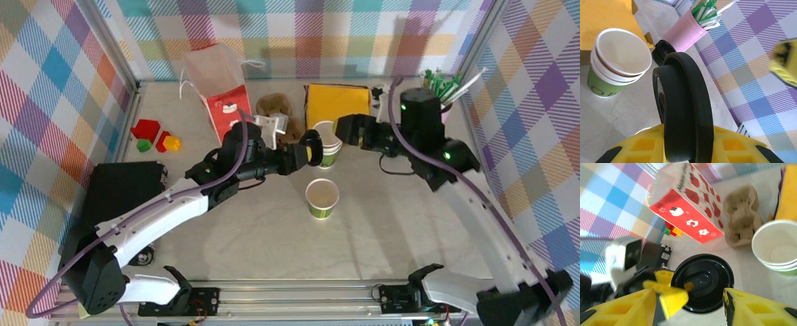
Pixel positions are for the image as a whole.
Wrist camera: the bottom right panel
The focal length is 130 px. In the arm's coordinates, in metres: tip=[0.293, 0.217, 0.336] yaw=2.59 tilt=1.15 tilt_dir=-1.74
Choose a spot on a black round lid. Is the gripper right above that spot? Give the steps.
Black round lid: at (703, 282)
Going straight down, the gripper lands at: (781, 316)
Offset right in the image ≈ -0.048 m
Offset up in the image ≈ 0.038 m
Image right, in the arm's axes = (cos(yaw), sin(yaw)) = (cos(2.59), sin(2.59)) = (-0.852, 0.524)
Image up, in the arm's axes = (-sin(yaw), cos(yaw)) = (-0.524, -0.852)
Move = offset right × image right + offset up × image up = -0.048 × (-0.852, 0.524) + 0.038 × (-0.524, -0.852) = (0.021, -0.058) m
Goal = tip + move = (0.293, 0.217) + (0.021, -0.058) = (0.314, 0.159) m
Length of the move = √(0.021² + (-0.058)²) = 0.062 m
Lined up (within 0.02 m)? 0.062 ≥ 0.02, so no
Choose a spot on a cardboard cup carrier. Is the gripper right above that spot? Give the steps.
Cardboard cup carrier: at (742, 217)
Going straight down, the gripper lands at: (781, 316)
Offset right in the image ≈ -0.004 m
Offset up in the image ≈ 0.259 m
Image right, in the arm's axes = (cos(yaw), sin(yaw)) = (cos(2.59), sin(2.59)) = (-0.852, 0.524)
Image up, in the arm's axes = (-sin(yaw), cos(yaw)) = (-0.524, -0.852)
Move = offset right × image right + offset up × image up = -0.004 × (-0.852, 0.524) + 0.259 × (-0.524, -0.852) = (-0.132, -0.223) m
Goal = tip + move = (0.293, 0.217) + (-0.132, -0.223) = (0.161, -0.006) m
Length of the move = √((-0.132)² + (-0.223)²) = 0.259 m
Lined up (within 0.02 m)? 0.259 ≥ 0.02, so no
